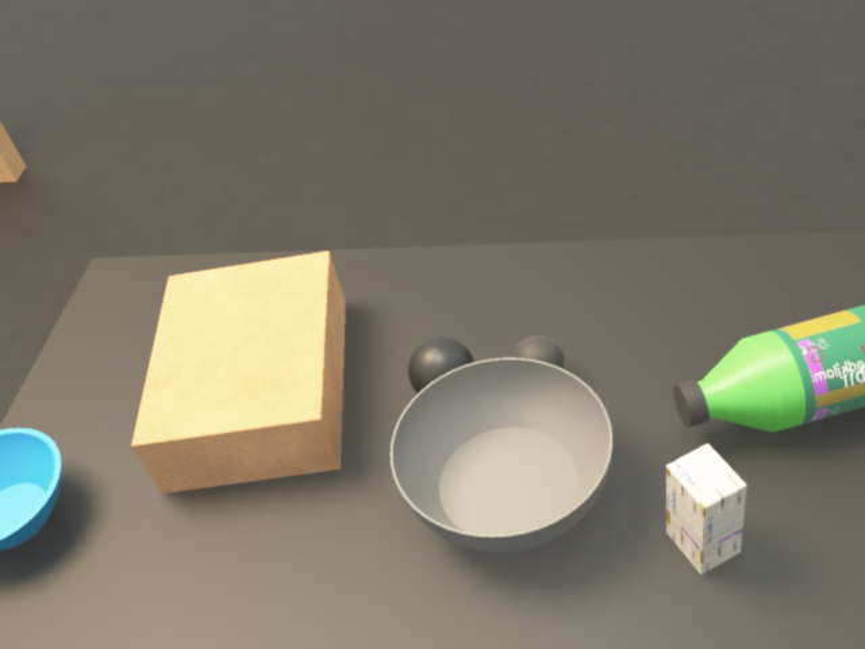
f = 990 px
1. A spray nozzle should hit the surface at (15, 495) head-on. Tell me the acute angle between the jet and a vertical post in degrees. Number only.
0
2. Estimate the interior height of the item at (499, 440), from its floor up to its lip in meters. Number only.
0.05
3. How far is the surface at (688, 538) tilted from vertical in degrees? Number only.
0
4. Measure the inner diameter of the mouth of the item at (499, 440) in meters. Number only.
0.14
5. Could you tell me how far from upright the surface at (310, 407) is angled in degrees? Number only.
90
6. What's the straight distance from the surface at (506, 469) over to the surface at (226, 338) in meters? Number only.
0.24
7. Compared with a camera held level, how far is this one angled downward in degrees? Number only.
44
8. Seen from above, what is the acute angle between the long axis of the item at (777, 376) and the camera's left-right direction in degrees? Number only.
12
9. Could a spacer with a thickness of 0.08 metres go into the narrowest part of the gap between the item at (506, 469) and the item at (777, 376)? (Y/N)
N
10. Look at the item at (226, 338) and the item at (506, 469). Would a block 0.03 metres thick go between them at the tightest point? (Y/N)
Y
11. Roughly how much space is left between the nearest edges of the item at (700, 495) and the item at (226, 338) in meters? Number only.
0.24
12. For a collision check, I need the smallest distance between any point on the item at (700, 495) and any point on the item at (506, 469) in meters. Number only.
0.04
